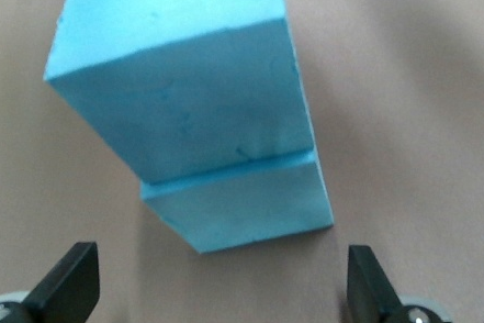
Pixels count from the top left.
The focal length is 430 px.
The lateral offset of the resting blue block at (172,56) from the gripper fingertips is 10 millimeters left.
